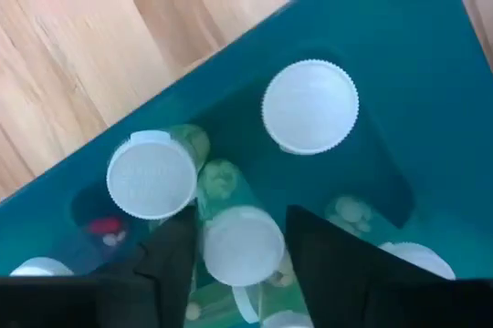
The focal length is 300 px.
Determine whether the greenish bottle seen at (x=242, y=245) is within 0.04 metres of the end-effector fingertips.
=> Yes.
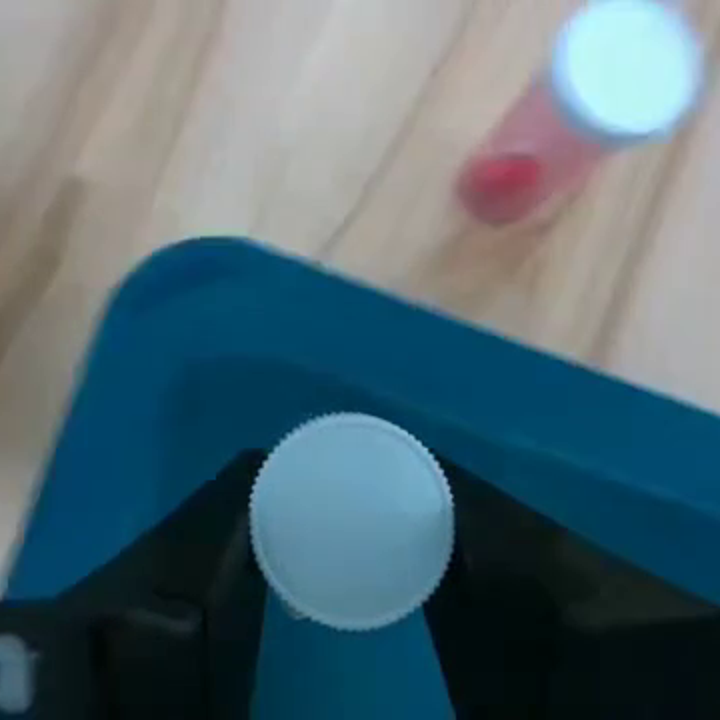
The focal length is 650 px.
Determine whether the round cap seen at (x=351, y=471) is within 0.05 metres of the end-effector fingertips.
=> Yes.
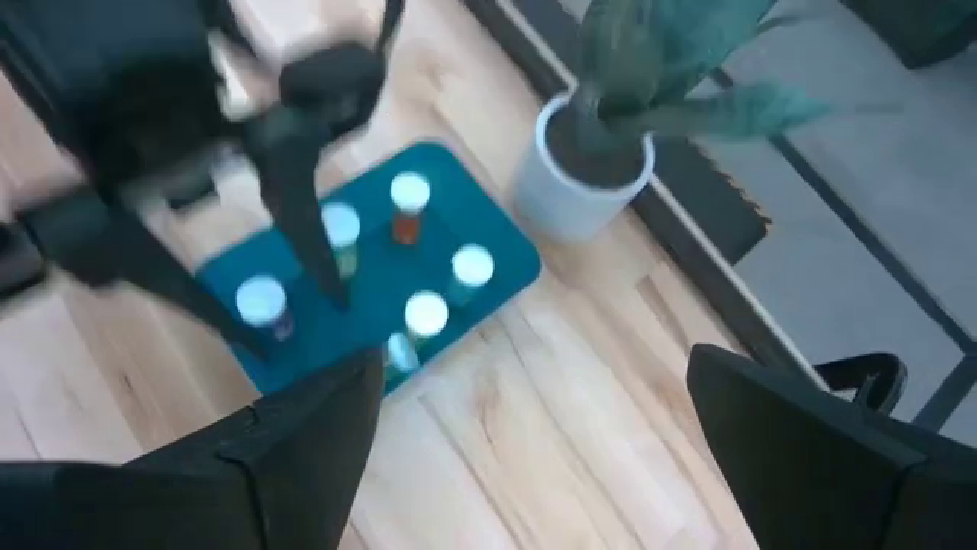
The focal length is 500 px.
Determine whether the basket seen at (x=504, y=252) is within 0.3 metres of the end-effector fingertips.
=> Yes.
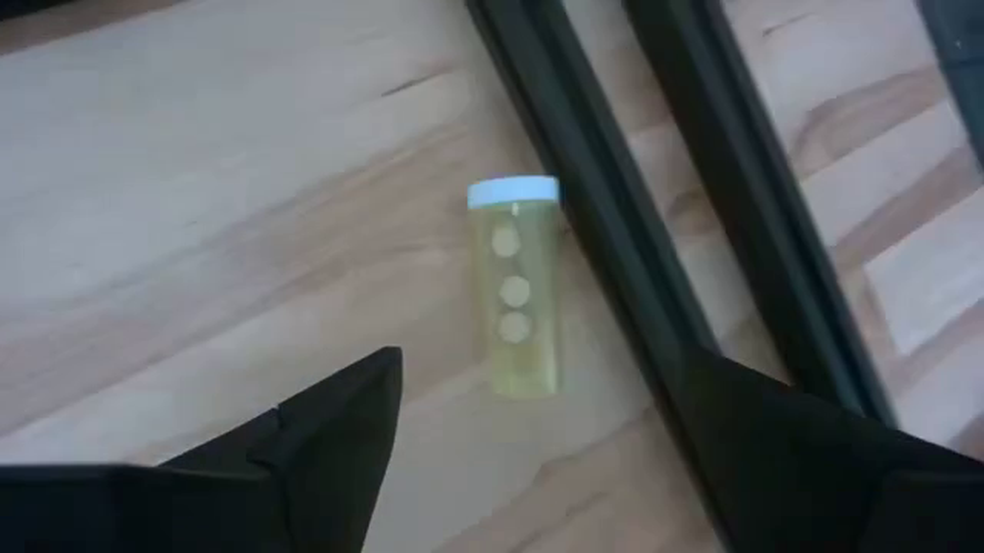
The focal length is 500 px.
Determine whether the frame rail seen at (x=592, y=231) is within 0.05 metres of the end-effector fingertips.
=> No.
